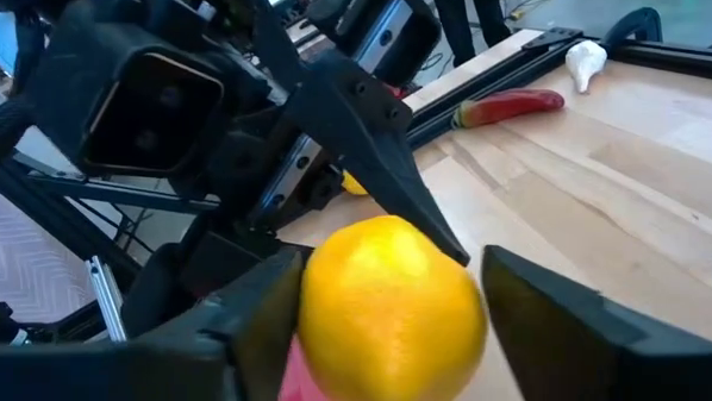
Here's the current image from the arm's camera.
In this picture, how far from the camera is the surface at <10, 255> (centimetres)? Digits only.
202.7
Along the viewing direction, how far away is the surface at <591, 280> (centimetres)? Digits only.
28.8
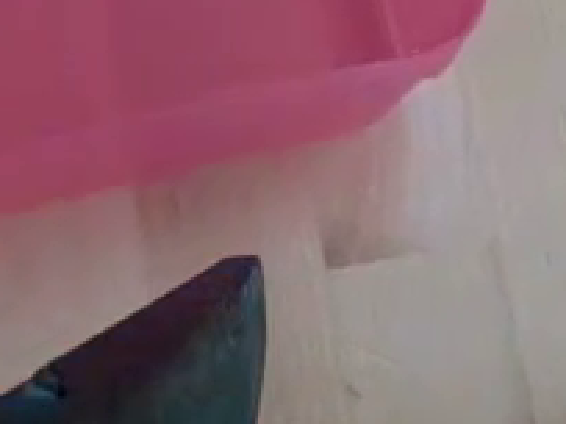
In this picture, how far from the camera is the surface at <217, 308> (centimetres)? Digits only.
9.3
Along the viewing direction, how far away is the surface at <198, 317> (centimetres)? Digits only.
9.1
